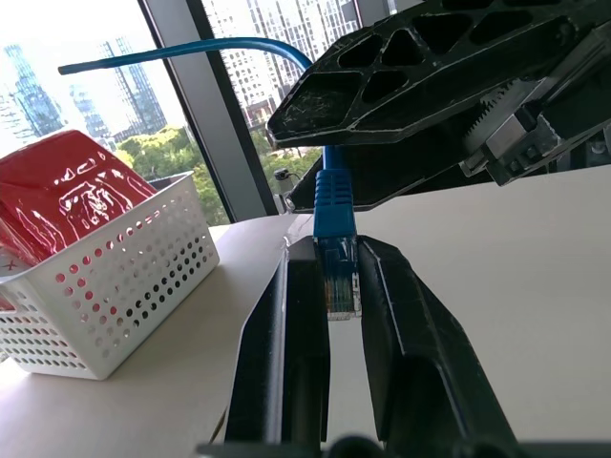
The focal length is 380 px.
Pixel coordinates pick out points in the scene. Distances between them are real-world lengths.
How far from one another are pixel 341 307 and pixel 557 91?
0.075 m

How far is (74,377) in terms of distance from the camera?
41.4cm

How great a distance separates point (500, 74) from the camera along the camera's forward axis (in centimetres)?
8.4

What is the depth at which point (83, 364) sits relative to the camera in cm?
37.7

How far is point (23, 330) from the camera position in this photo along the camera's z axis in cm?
38.4

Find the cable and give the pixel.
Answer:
(335, 215)

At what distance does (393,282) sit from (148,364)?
39.0 cm

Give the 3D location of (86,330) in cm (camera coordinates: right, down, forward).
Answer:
(-21.6, 10.0, 36.9)

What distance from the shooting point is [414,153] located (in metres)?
0.128

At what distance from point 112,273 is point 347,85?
0.383 metres

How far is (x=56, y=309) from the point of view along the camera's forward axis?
1.130ft

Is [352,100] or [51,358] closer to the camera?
[352,100]

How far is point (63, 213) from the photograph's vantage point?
401mm

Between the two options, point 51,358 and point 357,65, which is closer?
point 357,65

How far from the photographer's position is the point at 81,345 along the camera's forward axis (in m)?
0.368

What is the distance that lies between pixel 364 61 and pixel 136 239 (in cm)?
39.4

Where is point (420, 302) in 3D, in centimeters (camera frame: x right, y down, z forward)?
(2.1, 1.3, 6.8)

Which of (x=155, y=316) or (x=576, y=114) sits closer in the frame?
(x=576, y=114)
